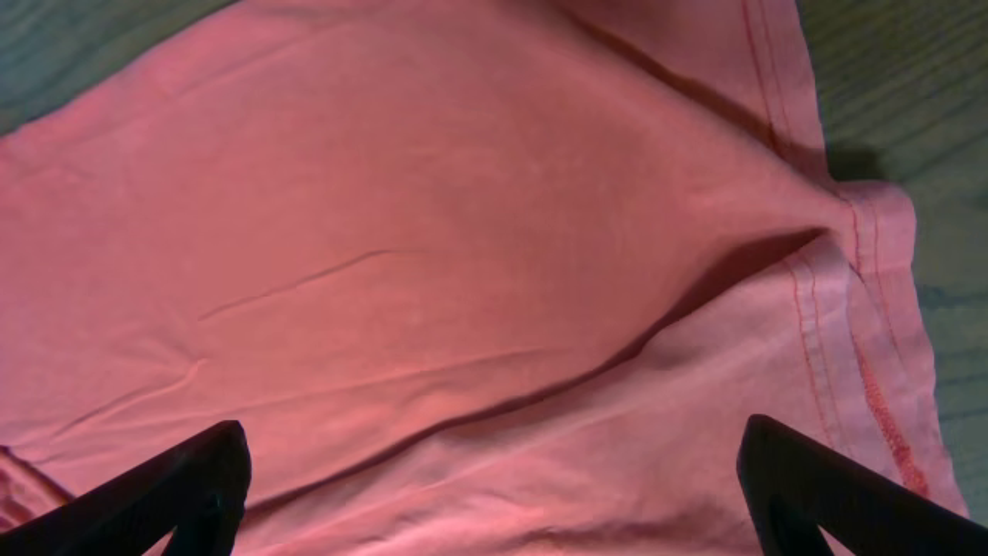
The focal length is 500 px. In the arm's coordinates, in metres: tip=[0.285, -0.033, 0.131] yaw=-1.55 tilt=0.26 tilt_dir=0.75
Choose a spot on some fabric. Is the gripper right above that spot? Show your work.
Fabric: pixel (454, 237)
Going straight down, the gripper lands at: (546, 281)
Offset right in the image ≈ -0.043 m
Offset up in the image ≈ 0.020 m
Image right, in the arm's axes = (cos(yaw), sin(yaw)) = (cos(-1.55), sin(-1.55)) = (0.021, -1.000)
Image up, in the arm's axes = (-sin(yaw), cos(yaw)) = (1.000, 0.021)
Move = offset right × image right + offset up × image up = -0.043 × (0.021, -1.000) + 0.020 × (1.000, 0.021) = (0.019, 0.043) m
Goal = tip + move = (0.285, -0.033) + (0.019, 0.043) = (0.304, 0.010) m
Length of the move = √(0.019² + 0.043²) = 0.047 m
Lined up (within 0.02 m)? 0.047 ≥ 0.02, so no
